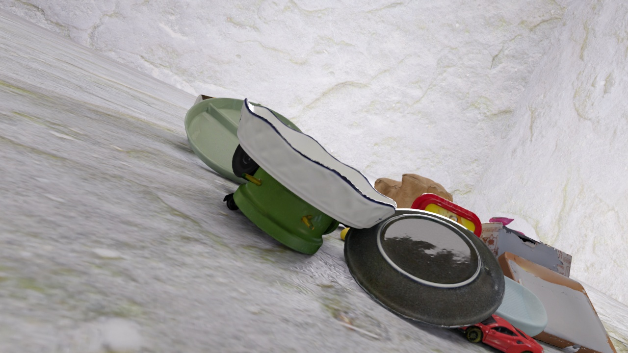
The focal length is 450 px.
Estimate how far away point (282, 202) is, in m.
0.640
